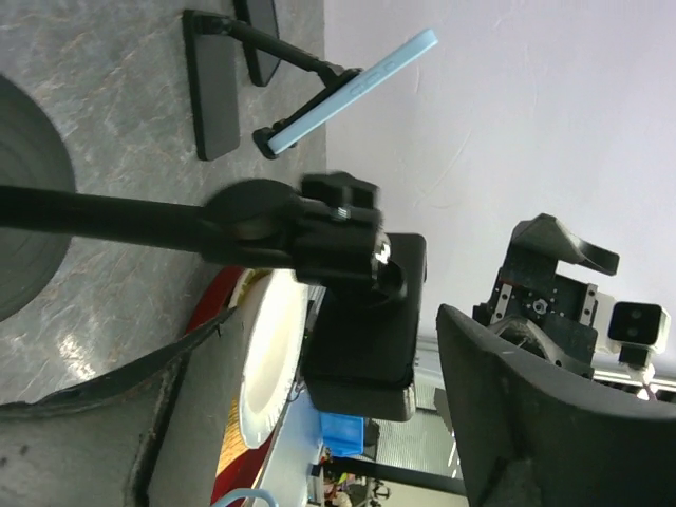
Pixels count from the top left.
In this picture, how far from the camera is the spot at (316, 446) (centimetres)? 114.1
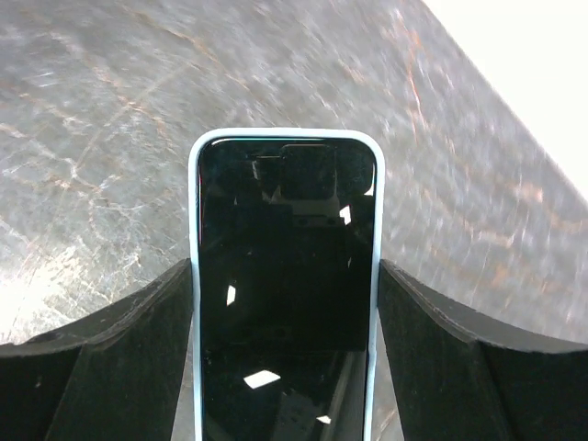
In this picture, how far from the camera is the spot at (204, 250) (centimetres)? 13.6
